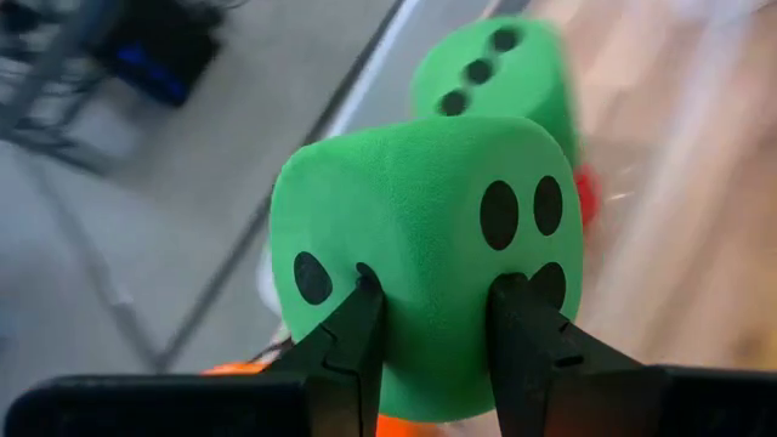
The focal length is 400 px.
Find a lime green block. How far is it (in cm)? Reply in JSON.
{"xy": [410, 198], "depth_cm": 8.4}
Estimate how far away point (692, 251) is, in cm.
27.3
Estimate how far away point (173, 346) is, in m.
1.54
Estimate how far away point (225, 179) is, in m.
1.78
